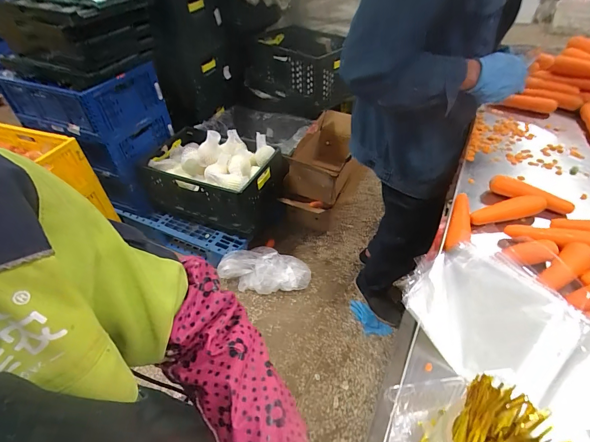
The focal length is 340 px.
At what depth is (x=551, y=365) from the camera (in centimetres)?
45.1

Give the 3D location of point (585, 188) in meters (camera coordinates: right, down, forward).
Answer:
(0.643, -0.072, 0.745)

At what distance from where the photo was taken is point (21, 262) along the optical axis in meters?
0.158

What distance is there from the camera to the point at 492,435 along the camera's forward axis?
380 mm

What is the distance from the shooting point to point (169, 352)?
33.7 cm

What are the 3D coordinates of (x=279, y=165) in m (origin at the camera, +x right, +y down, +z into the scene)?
(-0.072, -0.257, 1.550)

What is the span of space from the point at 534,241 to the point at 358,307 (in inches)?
39.07

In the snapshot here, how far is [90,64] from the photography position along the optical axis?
127.7 centimetres

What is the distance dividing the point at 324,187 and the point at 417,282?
1.092 meters

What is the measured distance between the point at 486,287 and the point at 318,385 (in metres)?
0.933

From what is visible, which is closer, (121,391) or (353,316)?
(121,391)

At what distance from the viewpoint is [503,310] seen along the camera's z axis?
51.3 centimetres

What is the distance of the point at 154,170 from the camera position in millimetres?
1549

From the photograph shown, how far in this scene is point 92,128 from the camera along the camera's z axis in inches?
55.08

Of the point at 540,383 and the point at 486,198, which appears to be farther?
the point at 486,198

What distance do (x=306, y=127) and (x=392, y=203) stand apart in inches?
31.45

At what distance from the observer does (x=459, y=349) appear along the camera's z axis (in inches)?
19.44

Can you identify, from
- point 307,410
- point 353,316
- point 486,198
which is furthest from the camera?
point 353,316

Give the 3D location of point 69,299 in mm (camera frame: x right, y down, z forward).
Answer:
(-118, 41, 176)

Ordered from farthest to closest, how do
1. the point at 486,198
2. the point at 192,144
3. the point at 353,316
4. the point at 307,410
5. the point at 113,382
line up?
the point at 192,144
the point at 353,316
the point at 307,410
the point at 486,198
the point at 113,382

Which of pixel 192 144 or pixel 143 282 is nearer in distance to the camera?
pixel 143 282

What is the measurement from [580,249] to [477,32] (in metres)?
0.455

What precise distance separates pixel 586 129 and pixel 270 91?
143.6 centimetres
